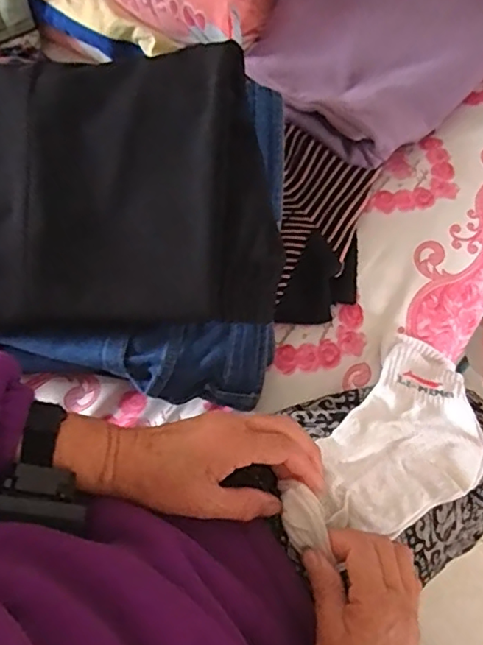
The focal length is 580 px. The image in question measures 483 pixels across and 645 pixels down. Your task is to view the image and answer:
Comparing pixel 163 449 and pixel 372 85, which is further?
pixel 372 85

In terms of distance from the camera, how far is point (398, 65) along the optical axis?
624 mm

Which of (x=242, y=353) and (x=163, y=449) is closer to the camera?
(x=163, y=449)

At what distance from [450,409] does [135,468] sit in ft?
0.920

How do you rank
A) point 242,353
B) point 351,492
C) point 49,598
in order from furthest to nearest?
point 242,353
point 351,492
point 49,598

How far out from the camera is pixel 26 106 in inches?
21.23

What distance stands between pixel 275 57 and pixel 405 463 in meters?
0.456

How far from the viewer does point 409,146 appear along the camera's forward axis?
25.06 inches

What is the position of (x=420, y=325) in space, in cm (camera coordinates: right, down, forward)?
(18.2, 0.3, 56.2)

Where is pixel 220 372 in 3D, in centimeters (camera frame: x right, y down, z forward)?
(-1.6, 4.4, 51.1)

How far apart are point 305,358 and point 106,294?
0.196 meters

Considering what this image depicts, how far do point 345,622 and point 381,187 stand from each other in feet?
1.439

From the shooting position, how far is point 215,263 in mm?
496

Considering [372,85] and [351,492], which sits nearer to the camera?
[351,492]

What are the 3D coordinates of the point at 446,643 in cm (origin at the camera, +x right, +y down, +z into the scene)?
(39.6, 61.9, 105.1)

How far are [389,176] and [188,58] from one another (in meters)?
0.236

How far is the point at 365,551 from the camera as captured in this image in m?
0.368

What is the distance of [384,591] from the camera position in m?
0.346

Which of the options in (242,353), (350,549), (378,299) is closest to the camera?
(350,549)

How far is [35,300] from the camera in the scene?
48.8 centimetres

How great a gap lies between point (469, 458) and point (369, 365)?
0.140 meters

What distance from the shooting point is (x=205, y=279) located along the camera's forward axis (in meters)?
0.494

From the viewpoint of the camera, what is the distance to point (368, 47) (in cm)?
62.3
